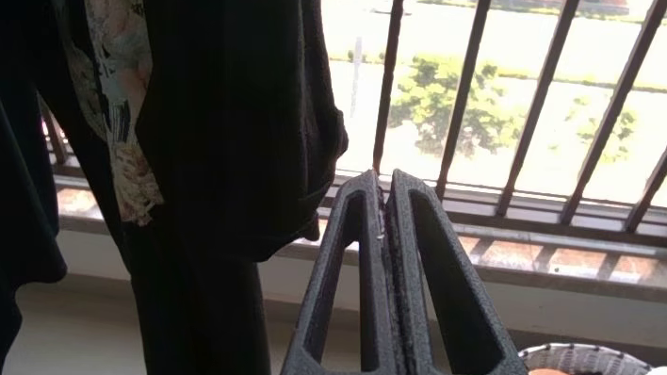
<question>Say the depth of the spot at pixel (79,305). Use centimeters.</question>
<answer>147.0</answer>
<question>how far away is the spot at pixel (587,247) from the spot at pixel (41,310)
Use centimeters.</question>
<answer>126.6</answer>
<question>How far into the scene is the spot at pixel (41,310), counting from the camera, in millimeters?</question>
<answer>1457</answer>
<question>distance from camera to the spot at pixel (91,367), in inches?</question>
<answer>53.7</answer>
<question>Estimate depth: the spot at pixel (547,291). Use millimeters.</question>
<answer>1299</answer>
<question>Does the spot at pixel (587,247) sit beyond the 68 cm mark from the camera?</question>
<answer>yes</answer>
